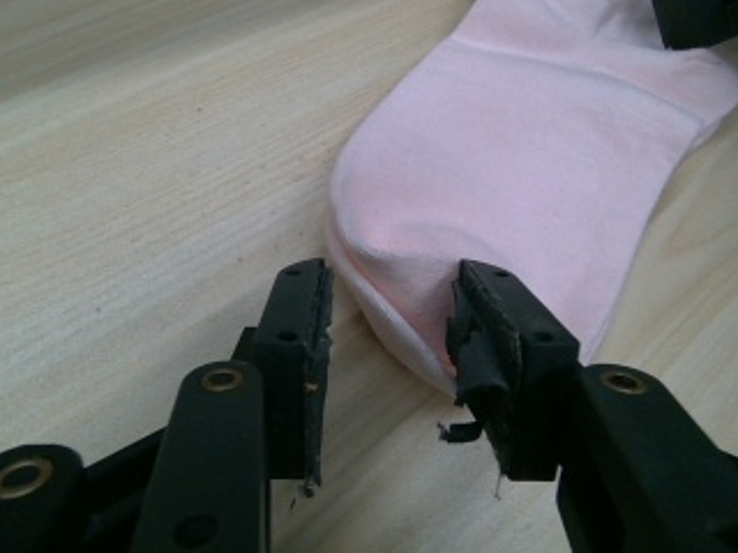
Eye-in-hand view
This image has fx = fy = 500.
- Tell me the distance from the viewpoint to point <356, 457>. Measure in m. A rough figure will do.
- 0.11 m.
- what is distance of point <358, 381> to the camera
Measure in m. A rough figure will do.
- 0.12 m.
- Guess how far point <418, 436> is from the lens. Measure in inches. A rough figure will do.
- 5 in.
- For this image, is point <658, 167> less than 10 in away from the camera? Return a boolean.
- True
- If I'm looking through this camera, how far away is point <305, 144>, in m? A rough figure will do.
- 0.14 m.
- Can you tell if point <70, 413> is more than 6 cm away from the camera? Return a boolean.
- True
